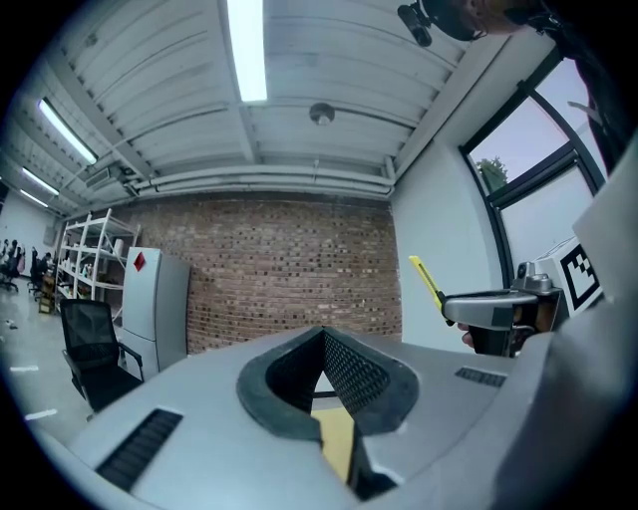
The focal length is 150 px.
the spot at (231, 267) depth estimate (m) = 1.54
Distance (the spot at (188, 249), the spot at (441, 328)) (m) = 2.83
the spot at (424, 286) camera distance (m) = 1.36
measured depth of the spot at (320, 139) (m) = 1.45
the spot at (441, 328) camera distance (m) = 1.06
